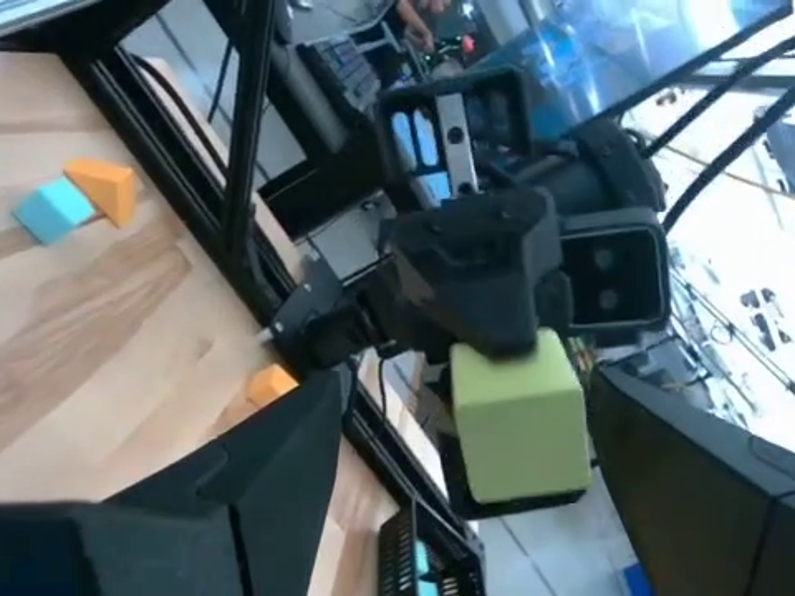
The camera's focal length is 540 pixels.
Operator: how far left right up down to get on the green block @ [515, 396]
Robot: Right: 13 millimetres / down: 8 millimetres.
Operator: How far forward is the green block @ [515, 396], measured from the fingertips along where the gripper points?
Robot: 13 millimetres.
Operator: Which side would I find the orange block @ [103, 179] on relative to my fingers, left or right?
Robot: Left.
